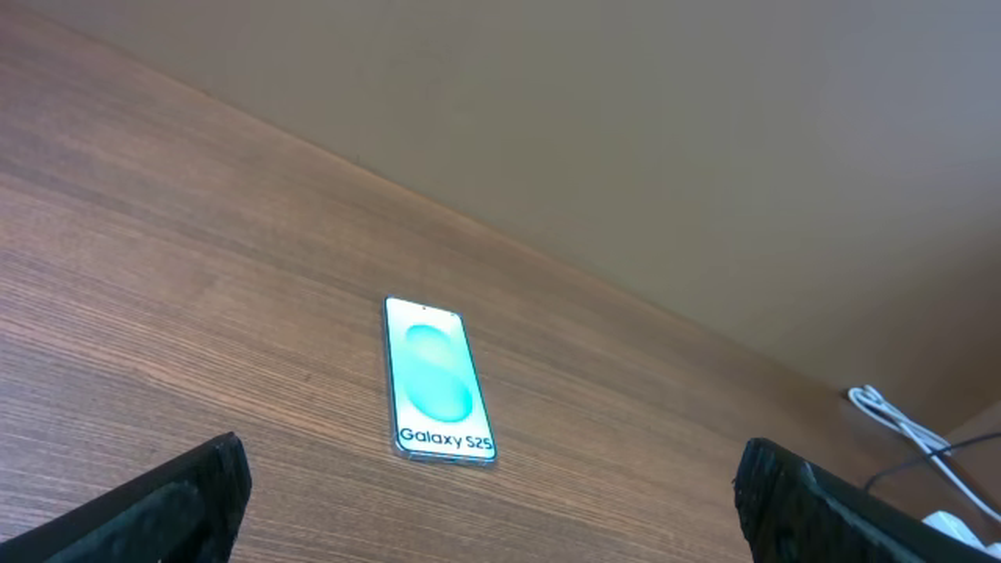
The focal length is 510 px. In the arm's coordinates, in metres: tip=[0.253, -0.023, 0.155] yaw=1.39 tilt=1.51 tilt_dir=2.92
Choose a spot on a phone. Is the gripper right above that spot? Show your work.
Phone: at (440, 421)
Spot straight below the gripper: below the picture
Gap right in the picture ≈ 0.046 m
Gap up in the picture ≈ 0.172 m
Picture right, in the arm's axes = (cos(yaw), sin(yaw)) = (cos(1.39), sin(1.39)) = (0.180, 0.984)
Picture up, in the arm's axes = (-sin(yaw), cos(yaw)) = (-0.984, 0.180)
Move = gap right * picture right + gap up * picture up = 0.046 * (0.180, 0.984) + 0.172 * (-0.984, 0.180) = (-0.161, 0.076) m
Goal = tip + move = (0.253, -0.023) + (-0.161, 0.076) = (0.092, 0.053) m
Distance to move = sqrt((-0.161)^2 + 0.076^2) = 0.178 m
Lined up (within 0.02 m)? 0.178 >= 0.02, so no
